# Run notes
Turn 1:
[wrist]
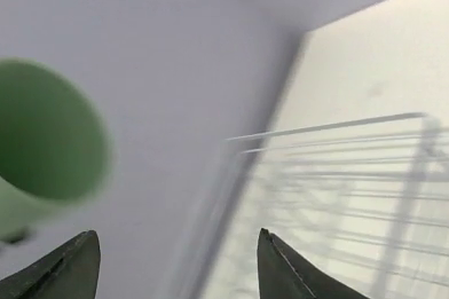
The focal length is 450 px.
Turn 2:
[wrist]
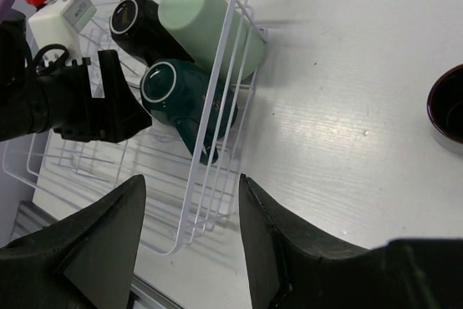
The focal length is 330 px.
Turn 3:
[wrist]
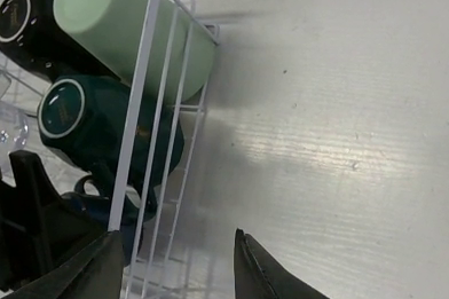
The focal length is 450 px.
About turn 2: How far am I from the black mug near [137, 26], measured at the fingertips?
~30.0 cm
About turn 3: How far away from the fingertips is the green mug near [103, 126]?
~20.5 cm
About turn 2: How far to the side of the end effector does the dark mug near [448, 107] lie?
22.3 cm right
